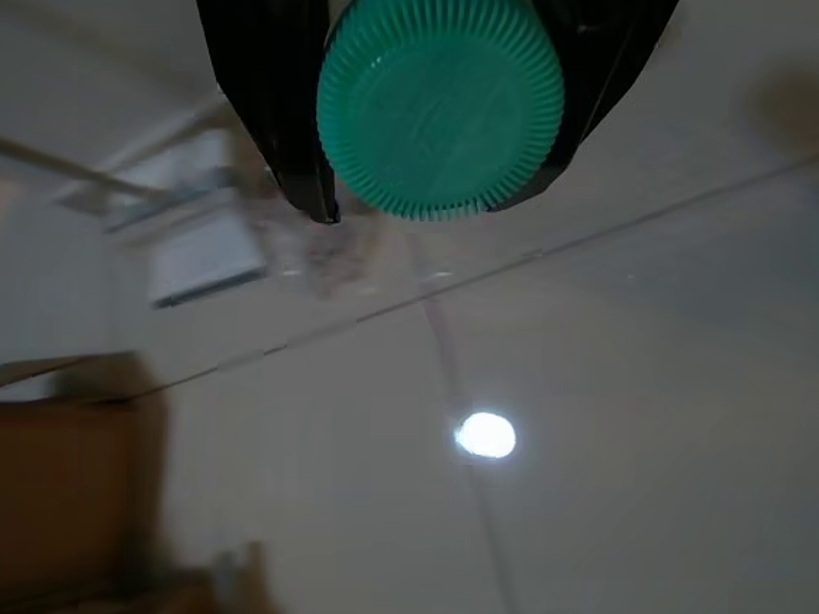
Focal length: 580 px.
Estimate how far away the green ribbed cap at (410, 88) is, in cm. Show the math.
Real size ≈ 2.9 cm
Edges: (318, 88), (563, 88)
Apparent size = 563 − 318 = 245 px
Distance = focal length × real size ÷ apparent size = 580 × 2.9 ÷ 245 = 6.9 cm
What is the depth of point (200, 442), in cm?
84.1
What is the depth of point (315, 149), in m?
0.082
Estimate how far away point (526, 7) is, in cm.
6.3
